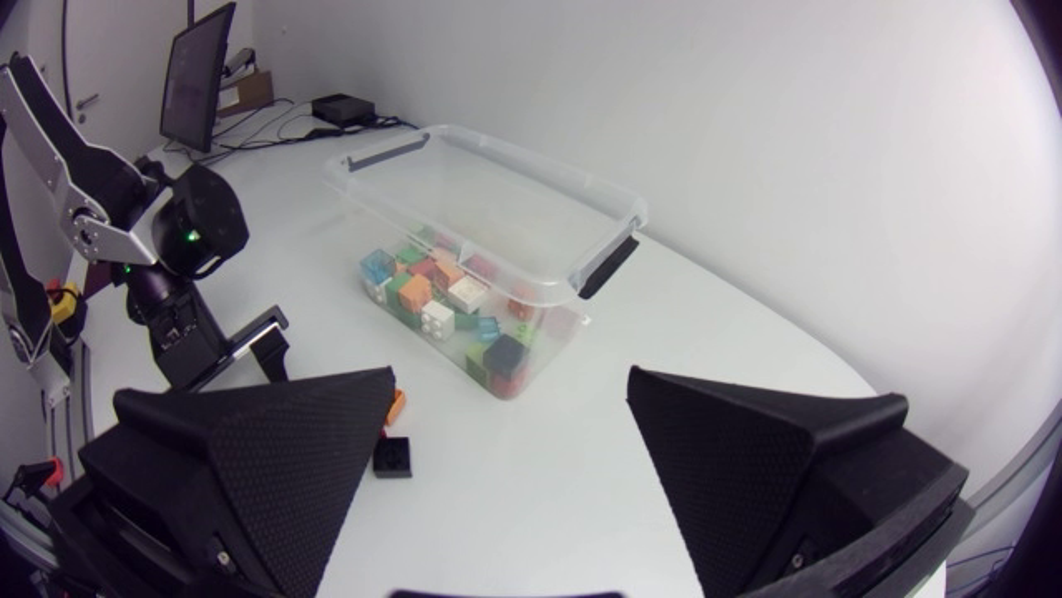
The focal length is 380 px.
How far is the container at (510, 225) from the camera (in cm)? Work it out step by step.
Real size ≈ 23.2 cm
Edge pixels: (398, 319), (527, 152)
Size in pixels = √((527 − 398)² + (319 − 152)²) = 211 px
Distance = focal length × real size ÷ size in pixels = 380 × 23.2 ÷ 211 = 41.8 cm
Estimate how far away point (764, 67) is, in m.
0.394
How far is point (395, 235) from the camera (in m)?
0.316
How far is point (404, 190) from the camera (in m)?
0.439
